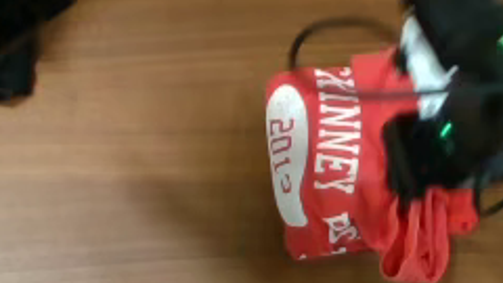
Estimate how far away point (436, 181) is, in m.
0.738
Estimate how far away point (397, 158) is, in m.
0.757
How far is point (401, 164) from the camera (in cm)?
75.6
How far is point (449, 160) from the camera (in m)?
0.736
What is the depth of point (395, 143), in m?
0.760
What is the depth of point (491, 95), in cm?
58.7
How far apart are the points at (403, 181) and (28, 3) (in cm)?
30.4
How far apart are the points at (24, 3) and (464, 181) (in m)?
0.346
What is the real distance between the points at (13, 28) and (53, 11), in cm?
3.2
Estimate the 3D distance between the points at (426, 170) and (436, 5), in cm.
13.4
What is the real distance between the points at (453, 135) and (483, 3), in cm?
10.5
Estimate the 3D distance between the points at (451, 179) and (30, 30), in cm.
32.4
